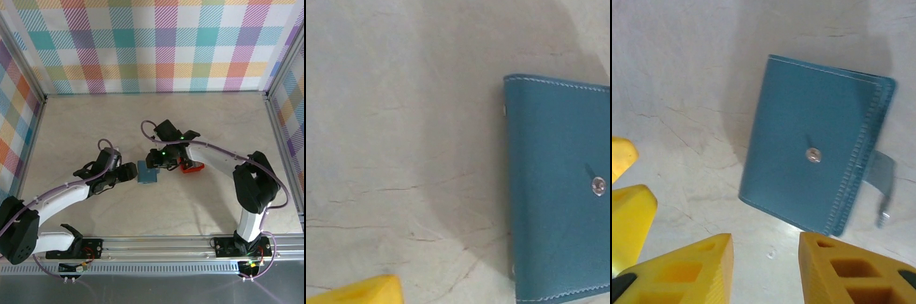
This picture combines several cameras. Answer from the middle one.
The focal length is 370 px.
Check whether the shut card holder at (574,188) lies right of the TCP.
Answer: yes
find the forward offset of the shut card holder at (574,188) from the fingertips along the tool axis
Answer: 83 millimeters
